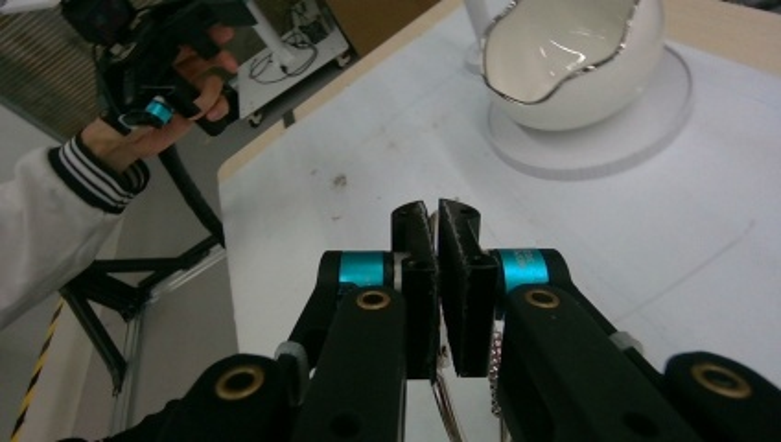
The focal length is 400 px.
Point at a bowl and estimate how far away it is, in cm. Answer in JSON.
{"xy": [570, 50], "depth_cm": 34.6}
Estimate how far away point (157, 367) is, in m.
1.418
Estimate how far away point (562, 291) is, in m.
0.069
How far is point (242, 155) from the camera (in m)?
0.655
